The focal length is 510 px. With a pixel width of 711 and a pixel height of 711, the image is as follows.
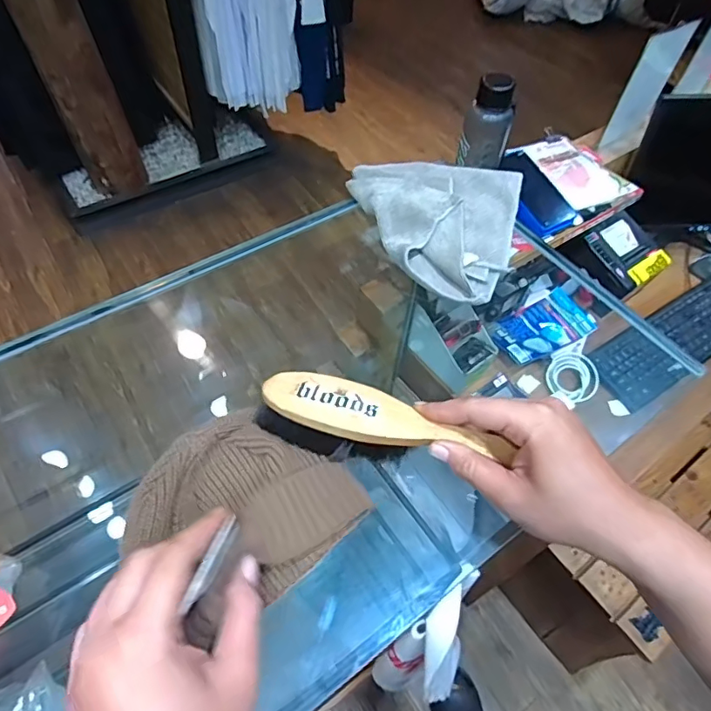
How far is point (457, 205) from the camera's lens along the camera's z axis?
0.588 meters

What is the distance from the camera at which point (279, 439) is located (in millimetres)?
426

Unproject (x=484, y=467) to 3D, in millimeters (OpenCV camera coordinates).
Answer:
(94, 82, 375)

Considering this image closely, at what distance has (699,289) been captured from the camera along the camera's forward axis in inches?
43.97

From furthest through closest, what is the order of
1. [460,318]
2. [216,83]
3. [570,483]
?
[216,83]
[460,318]
[570,483]

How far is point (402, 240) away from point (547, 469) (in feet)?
1.025

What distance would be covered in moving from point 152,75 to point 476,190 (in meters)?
2.189

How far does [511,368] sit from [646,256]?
372 millimetres

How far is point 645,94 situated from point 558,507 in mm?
1012

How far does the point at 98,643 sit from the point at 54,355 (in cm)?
190.2

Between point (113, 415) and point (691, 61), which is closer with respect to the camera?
point (691, 61)

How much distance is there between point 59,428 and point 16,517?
1.040 feet

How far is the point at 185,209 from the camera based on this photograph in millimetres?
2473

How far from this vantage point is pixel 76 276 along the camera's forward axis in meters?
2.190

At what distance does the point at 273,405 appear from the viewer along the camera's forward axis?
1.341 ft

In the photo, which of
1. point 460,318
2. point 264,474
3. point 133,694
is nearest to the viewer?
point 133,694

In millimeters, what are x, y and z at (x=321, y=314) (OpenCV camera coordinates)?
(-140, -167, 2108)

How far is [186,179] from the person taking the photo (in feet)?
8.294

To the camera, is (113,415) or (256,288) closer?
(113,415)

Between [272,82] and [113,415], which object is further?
[272,82]

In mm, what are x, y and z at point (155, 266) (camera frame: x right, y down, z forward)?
(-857, -384, 2219)

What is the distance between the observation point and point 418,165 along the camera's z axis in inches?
25.04

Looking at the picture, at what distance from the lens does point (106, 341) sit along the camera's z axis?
200.4cm
